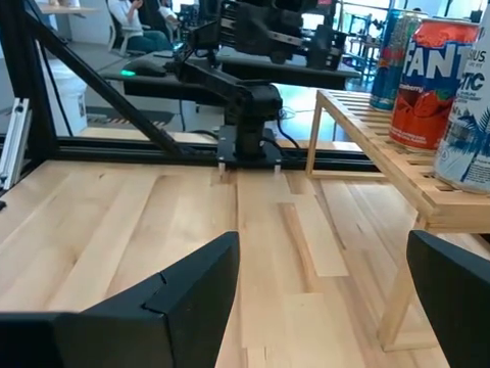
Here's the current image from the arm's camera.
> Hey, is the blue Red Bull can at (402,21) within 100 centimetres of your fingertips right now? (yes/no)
Yes
